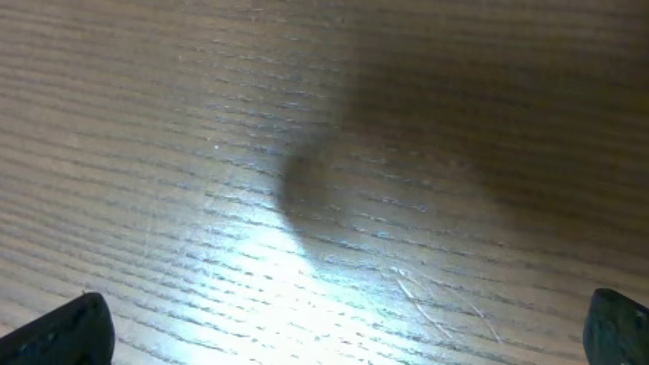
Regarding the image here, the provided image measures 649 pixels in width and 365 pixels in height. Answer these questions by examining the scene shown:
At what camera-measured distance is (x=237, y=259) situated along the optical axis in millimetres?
149

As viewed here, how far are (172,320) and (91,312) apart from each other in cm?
6.8

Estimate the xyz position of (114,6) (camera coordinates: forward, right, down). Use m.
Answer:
(0.150, -0.066, -0.056)

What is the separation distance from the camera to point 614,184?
0.403 feet

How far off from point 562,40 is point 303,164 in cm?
7.8

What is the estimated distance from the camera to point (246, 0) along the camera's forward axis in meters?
0.14

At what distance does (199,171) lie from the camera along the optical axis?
14.9 centimetres

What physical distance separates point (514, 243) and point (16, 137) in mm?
163

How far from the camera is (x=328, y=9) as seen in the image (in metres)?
0.14

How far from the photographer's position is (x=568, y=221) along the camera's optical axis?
12.6 centimetres

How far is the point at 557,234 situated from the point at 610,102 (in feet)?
0.12

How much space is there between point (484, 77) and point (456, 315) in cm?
6.7

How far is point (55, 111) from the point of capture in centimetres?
15.9

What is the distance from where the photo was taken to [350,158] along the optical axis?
0.14 m

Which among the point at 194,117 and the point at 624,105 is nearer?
the point at 624,105

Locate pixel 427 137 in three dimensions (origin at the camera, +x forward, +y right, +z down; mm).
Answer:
(132, 29, -13)

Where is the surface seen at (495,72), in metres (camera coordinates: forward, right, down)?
(0.126, 0.046, -0.030)

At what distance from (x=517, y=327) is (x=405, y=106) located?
0.07 metres

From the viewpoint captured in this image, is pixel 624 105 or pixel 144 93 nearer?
pixel 624 105

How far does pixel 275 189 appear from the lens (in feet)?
0.47
